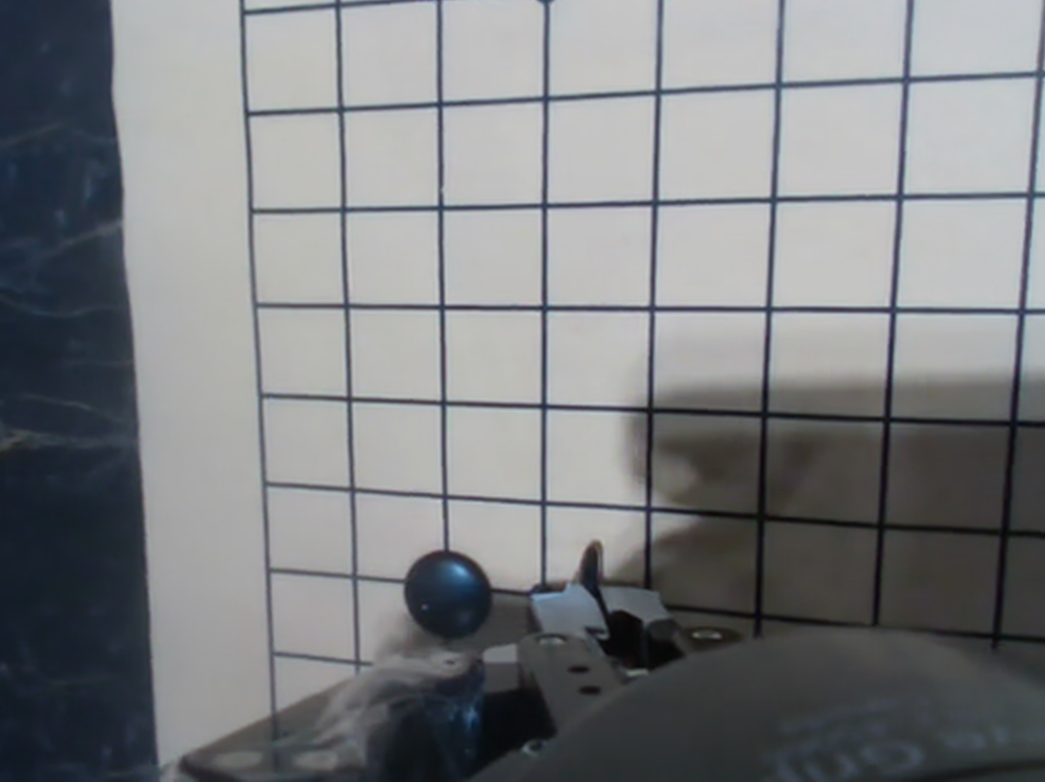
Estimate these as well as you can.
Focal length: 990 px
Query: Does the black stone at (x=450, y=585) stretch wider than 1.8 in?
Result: No.
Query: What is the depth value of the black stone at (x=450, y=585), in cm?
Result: It's roughly 23.8 cm from the lens.
